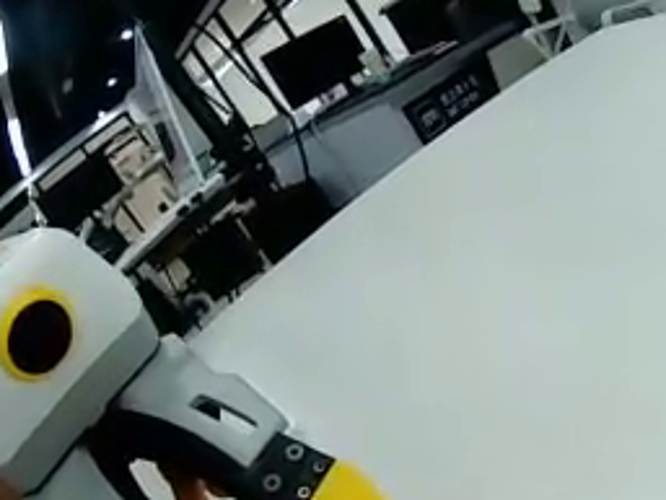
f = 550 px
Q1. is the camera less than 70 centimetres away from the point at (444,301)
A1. Yes

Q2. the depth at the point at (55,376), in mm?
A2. 150 millimetres, roughly.

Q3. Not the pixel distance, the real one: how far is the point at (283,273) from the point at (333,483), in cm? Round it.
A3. About 44 centimetres, straight-line.

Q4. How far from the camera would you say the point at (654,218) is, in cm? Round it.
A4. I'd say 27 centimetres.

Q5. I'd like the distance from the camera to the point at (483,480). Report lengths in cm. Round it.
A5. Roughly 18 centimetres from the viewpoint.

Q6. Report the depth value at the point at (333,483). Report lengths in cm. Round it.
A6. About 15 centimetres from the camera.

